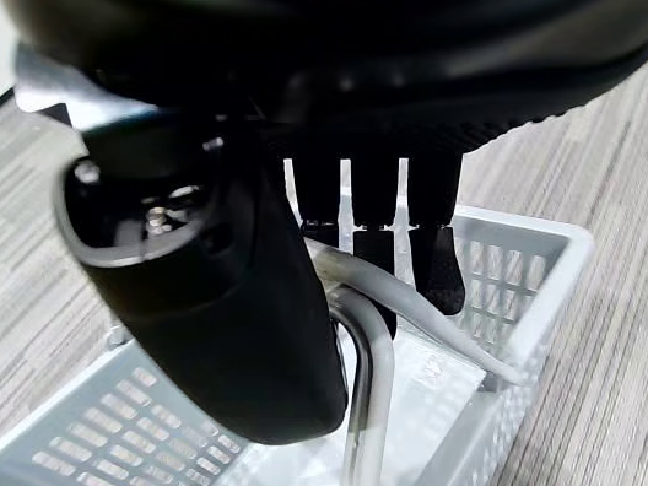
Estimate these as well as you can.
[request] quick check: point [285, 100] or point [549, 215] closer to cam?
[reply] Point [285, 100].
[request] Work out how far point [574, 4] is from the camera's viewpoint.
[reply] 1.8 inches.
[request] Tell me how far into the scene point [80, 174] sits, measured from the camera.
[reply] 2.4 inches.
[request] Taking point [225, 463] as the reference, how far behind it is point [543, 433] in depth?
[reply] 5.6 inches.
[request] What's the z-distance of point [371, 449] from the camera?
[reply] 4.4 inches.
[request] Report the point-to-point distance between point [225, 463] and point [285, 100].
[reply] 15.2 inches.
[request] How far is point [543, 433] located from point [574, 4]?
[reply] 23.9 inches.
